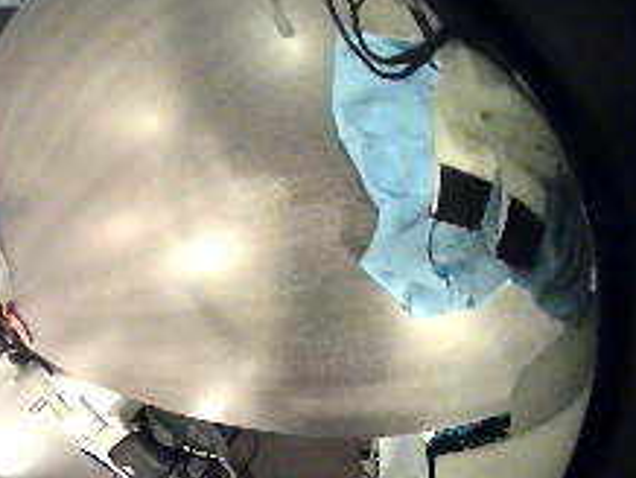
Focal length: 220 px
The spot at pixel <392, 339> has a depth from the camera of 21.0 cm.
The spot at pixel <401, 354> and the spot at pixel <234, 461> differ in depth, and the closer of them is the spot at pixel <401, 354>.
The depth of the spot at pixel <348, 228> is 19.0 cm.
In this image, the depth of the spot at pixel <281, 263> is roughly 19.6 cm.
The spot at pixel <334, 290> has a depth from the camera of 20.1 cm.
